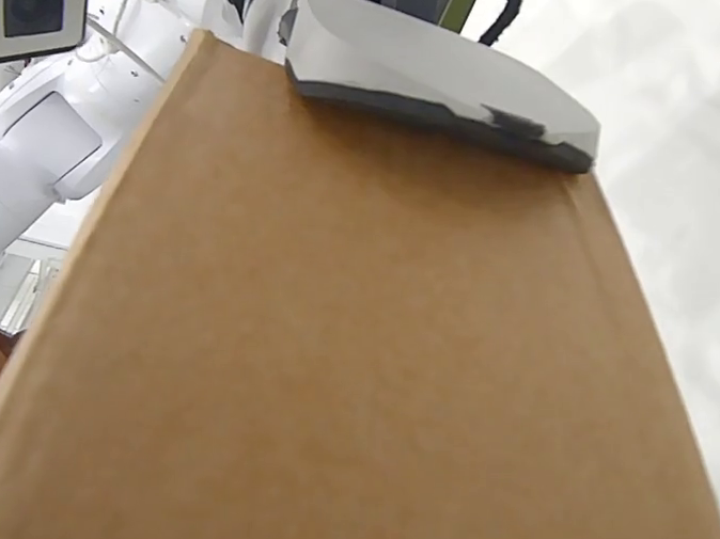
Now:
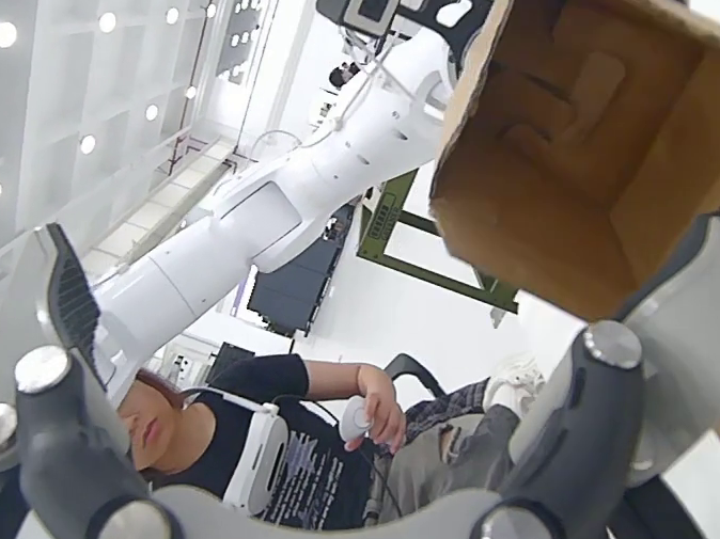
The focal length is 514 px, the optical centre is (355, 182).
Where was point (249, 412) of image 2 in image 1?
hidden
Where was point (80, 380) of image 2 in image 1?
on the gripper
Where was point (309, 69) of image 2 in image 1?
out of view
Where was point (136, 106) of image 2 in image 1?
out of view
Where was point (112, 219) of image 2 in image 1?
out of view
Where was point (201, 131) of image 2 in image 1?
hidden
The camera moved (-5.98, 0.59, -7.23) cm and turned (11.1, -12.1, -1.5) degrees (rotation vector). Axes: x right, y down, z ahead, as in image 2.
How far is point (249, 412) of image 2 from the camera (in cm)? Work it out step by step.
Same point in image 1: hidden, so can't triangulate
Estimated depth ≈ 88.0 cm
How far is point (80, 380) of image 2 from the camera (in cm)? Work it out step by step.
Same point in image 1: it moves with the camera, so can't triangulate
Estimated depth ≈ 7.5 cm
